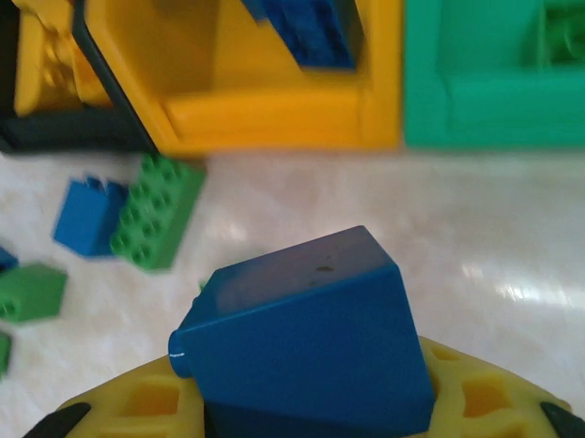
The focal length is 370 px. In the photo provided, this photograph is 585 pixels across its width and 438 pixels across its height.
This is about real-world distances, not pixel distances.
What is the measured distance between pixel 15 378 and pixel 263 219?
0.220 meters

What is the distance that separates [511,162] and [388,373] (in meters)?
0.141

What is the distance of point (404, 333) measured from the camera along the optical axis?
6.3 centimetres

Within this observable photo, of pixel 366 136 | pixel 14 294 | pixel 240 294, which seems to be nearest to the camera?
pixel 240 294

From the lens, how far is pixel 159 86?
17.3cm

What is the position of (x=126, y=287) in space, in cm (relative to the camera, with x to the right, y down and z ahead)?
(-10.5, 4.3, 23.3)

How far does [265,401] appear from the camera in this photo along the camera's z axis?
66 millimetres

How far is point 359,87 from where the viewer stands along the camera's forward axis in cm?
14.4

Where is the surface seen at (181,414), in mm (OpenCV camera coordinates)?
(-18, 32, 60)

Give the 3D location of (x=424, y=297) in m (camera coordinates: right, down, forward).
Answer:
(0.063, 0.038, 0.174)

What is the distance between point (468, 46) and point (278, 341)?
0.171 m

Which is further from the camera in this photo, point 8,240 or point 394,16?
point 8,240

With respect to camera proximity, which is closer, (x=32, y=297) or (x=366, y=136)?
(x=366, y=136)

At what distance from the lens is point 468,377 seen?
70 mm

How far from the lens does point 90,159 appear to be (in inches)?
9.83

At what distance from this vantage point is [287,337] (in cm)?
6.3

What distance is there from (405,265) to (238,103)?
0.108 metres

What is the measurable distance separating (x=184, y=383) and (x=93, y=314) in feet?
0.671

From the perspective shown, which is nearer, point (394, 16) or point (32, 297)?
point (394, 16)

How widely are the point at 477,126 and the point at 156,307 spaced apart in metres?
0.196

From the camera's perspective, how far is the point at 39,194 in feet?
0.864

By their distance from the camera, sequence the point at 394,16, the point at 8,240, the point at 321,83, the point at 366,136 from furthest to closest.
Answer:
1. the point at 8,240
2. the point at 321,83
3. the point at 366,136
4. the point at 394,16

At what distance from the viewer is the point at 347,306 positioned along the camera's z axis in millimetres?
62
